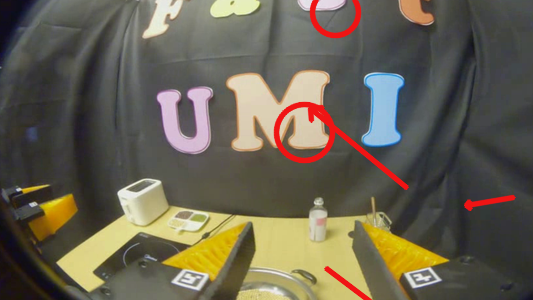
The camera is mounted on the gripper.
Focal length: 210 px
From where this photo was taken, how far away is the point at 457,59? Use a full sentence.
The point at 457,59 lies at roughly 0.486 meters from the camera.
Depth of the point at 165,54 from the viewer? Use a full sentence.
From the lens, the point at 165,54 is about 0.721 meters away.
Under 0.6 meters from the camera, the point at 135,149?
No.
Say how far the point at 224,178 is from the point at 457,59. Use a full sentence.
The actual distance between the point at 224,178 and the point at 457,59 is close to 1.114 meters.
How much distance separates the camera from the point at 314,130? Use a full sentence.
The estimated depth of the point at 314,130 from the camera is 0.742 meters.
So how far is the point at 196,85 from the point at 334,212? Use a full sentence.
A straight line from the point at 196,85 to the point at 334,212 would be 0.804 meters long.
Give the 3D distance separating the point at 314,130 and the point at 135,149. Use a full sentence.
A string stretched from the point at 314,130 to the point at 135,149 would measure 0.812 meters.
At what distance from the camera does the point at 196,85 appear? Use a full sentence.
The z-distance from the camera to the point at 196,85 is 0.749 meters.
